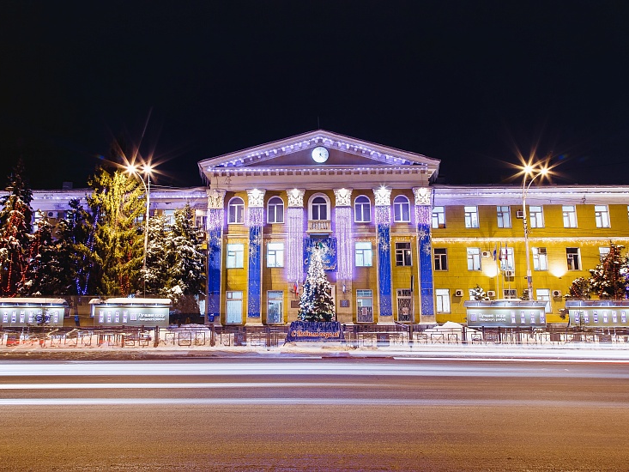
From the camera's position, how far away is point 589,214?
4304cm

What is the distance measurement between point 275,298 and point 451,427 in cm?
3249

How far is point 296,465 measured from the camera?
611 cm

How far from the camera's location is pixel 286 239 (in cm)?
4028

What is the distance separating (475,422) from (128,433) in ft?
18.6

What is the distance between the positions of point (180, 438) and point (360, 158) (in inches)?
1384

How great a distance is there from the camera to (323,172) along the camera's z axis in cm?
4031

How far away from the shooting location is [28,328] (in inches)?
1060

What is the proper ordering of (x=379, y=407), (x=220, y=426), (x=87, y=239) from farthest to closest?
(x=87, y=239) > (x=379, y=407) > (x=220, y=426)

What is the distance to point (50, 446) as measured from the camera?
6.97 m

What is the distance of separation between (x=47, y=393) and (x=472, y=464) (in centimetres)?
899

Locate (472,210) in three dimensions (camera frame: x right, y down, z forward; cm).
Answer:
(1418, -228, 4342)

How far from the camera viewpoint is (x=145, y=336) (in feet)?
81.4

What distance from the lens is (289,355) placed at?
1981 cm

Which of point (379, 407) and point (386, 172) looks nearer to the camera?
point (379, 407)

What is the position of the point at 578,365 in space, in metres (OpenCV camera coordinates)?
(9.23, 4.51, 16.84)

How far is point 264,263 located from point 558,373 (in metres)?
28.3

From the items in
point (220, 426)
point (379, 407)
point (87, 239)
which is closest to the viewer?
point (220, 426)

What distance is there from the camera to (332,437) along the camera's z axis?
24.0 feet

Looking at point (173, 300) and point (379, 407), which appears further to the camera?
point (173, 300)

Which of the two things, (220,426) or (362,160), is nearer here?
(220,426)

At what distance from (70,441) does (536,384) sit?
10.5 m

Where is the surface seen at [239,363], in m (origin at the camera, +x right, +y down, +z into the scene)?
(-2.49, 4.25, 16.24)
